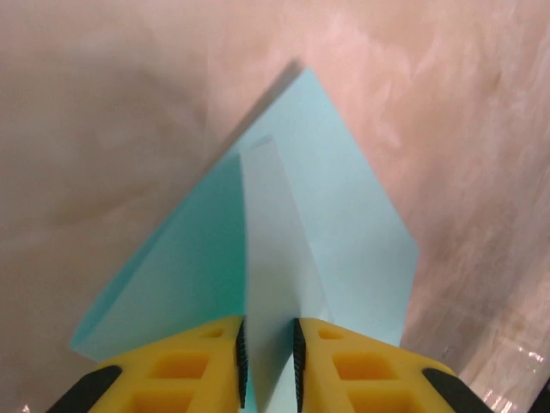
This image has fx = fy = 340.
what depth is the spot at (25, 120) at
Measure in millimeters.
Looks like 65 millimeters.

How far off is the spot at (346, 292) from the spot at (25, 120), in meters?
My estimate is 0.116 meters.

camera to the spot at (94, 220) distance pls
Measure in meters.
About 0.076 meters from the camera.

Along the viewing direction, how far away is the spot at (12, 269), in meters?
0.069 meters.

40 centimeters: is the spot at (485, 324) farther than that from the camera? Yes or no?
no

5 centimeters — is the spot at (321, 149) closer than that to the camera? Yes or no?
no

